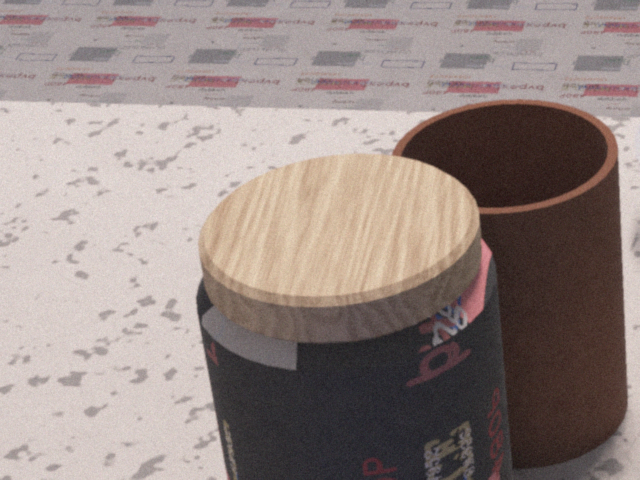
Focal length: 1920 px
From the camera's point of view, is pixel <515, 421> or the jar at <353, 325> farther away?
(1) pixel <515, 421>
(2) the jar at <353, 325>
1
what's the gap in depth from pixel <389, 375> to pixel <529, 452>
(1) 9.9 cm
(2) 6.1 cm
1
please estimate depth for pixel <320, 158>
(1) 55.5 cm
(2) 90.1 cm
1
